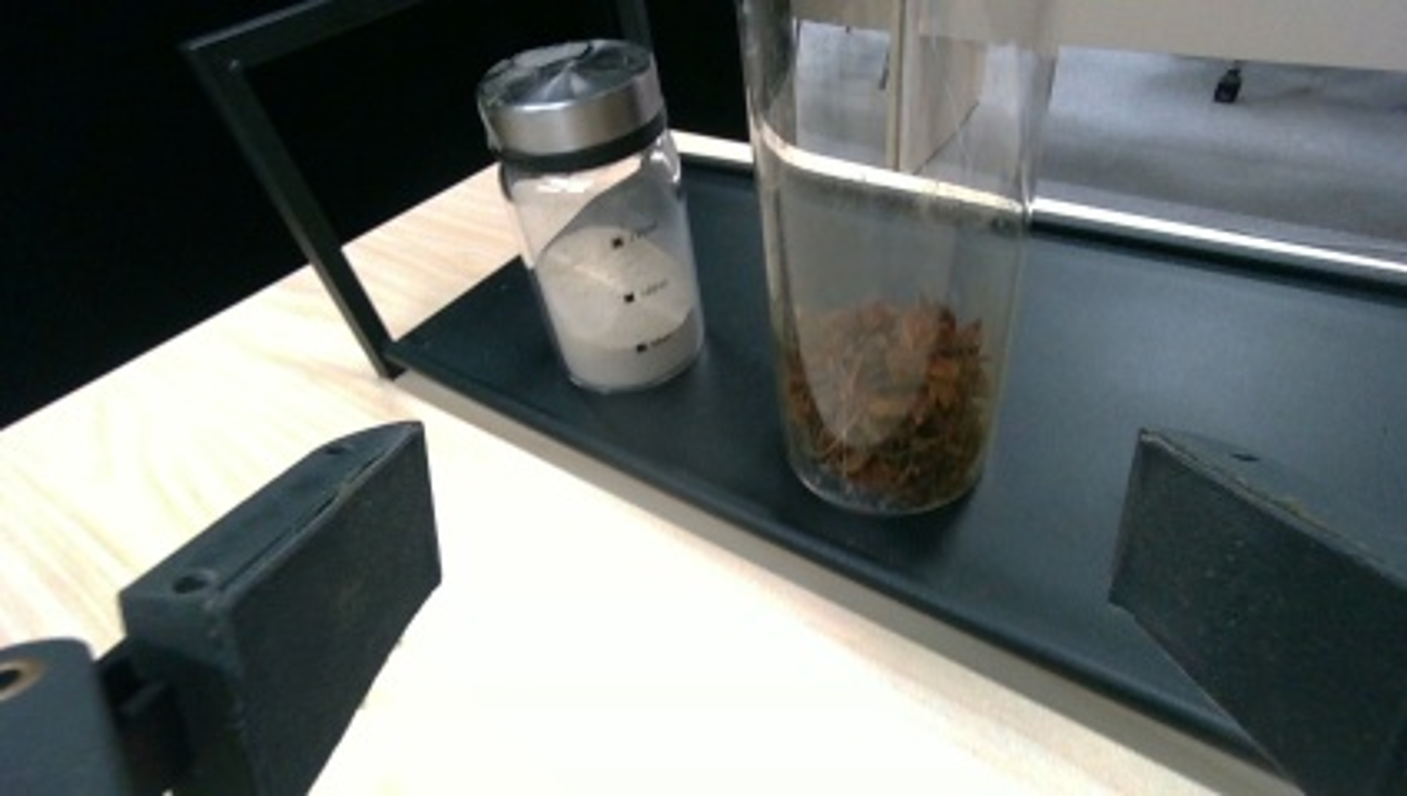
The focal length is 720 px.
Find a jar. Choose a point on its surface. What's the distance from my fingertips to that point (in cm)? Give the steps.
Where the fingertips would meet: pixel (759, 440), depth ≈ 11.2 cm
Jar: pixel (569, 97), depth ≈ 20.2 cm
Forward = object depth − fingertip depth = 20.2 − 11.2 = 9.0 cm
Right of the fingertips ≈ -4.6 cm
Down from the fingertips ≈ -9.1 cm
Total distance = √(forward² + right² + down²) = √(9.0² + (-4.6)² + (-9.1)²) = 13.6 cm
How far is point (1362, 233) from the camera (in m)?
1.344
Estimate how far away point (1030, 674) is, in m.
0.181
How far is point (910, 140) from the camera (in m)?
0.138
